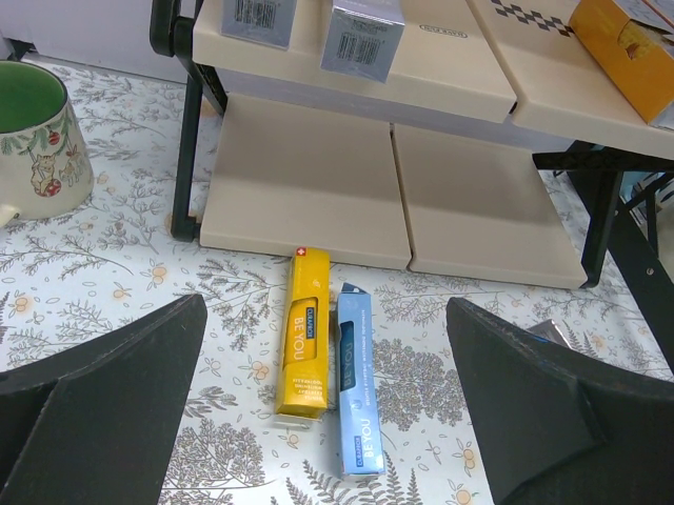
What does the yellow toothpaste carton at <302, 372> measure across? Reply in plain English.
Roughly 43 mm.
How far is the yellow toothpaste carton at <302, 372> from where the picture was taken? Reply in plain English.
Roughly 349 mm.
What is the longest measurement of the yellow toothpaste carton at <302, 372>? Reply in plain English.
Around 162 mm long.
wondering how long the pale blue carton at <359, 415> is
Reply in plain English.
Looks like 167 mm.
